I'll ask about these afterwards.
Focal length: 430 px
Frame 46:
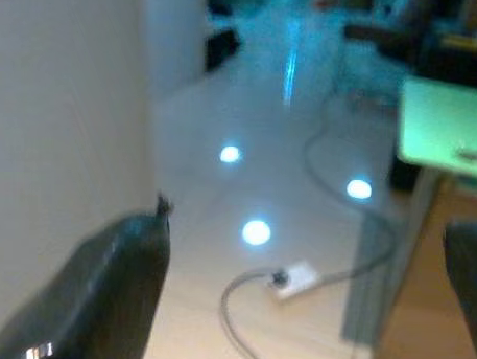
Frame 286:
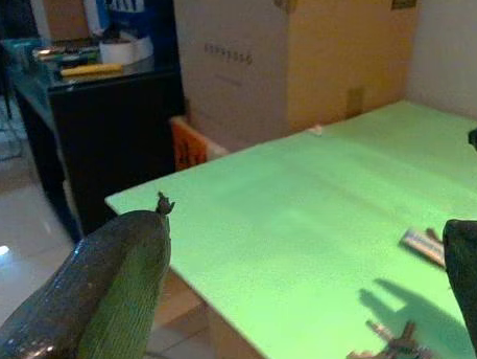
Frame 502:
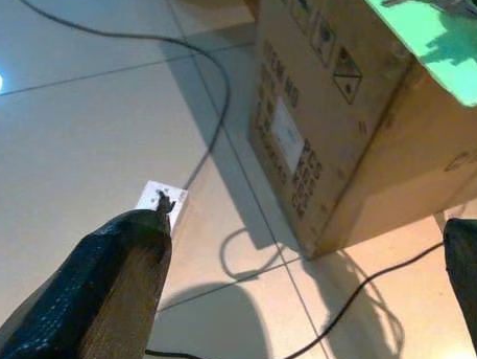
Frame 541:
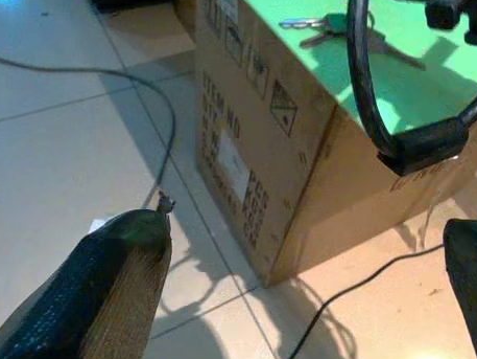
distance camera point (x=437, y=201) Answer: I'd say 85.4 centimetres.
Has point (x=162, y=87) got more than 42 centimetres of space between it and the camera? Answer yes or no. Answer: Yes
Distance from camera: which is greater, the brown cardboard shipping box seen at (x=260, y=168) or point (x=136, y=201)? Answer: It's point (x=136, y=201).
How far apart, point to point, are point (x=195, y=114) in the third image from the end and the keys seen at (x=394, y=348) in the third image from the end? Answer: Just about 68.0 centimetres.
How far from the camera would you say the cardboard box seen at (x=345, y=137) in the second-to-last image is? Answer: Close to 50.0 centimetres.
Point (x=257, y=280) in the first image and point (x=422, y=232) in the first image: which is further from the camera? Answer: My answer is point (x=257, y=280) in the first image.
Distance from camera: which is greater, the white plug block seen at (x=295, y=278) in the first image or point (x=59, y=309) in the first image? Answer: The white plug block seen at (x=295, y=278) in the first image is further.
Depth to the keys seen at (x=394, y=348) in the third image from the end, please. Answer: It's roughly 28.6 centimetres from the lens.
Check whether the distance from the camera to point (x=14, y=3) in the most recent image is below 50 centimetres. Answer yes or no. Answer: No
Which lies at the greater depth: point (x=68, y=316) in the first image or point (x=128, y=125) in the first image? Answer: Point (x=128, y=125) in the first image, it's more distant.
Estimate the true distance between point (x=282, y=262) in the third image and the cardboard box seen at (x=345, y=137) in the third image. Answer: It comes to 32.2 centimetres.
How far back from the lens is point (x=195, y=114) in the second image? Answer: 88.7 centimetres, roughly.
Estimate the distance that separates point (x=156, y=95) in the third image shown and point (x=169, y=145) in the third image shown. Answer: I'd say 12.6 centimetres.
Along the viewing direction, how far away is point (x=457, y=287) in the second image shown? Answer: Point (x=457, y=287) in the second image shown sits about 9.0 centimetres away.
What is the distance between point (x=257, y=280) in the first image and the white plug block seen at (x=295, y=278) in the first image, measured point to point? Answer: approx 10.0 centimetres
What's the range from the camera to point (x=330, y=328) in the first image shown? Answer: Approximately 96.8 centimetres.
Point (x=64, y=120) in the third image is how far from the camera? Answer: Looks like 86.7 centimetres.
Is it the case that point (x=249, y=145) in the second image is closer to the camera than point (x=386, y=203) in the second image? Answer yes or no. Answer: No
